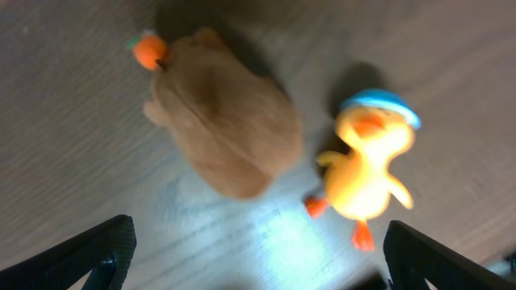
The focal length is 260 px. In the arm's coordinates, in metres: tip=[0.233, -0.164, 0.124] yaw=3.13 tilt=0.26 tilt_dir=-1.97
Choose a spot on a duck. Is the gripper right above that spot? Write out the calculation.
Duck: pixel (379, 123)
Where the gripper would land: (240, 154)
Offset right in the image ≈ 0.096 m
Offset up in the image ≈ 0.032 m
Image right, in the arm's axes = (cos(yaw), sin(yaw)) = (cos(3.13), sin(3.13)) = (-1.000, 0.012)
Image up, in the arm's axes = (-sin(yaw), cos(yaw)) = (-0.012, -1.000)
Move = offset right × image right + offset up × image up = 0.096 × (-1.000, 0.012) + 0.032 × (-0.012, -1.000) = (-0.096, -0.031) m
Target = tip + move = (0.233, -0.164) + (-0.096, -0.031) = (0.137, -0.195) m
Distance to move = √((-0.096)² + (-0.031)²) = 0.101 m
Lined up (within 0.02 m)? 0.101 ≥ 0.02, so no
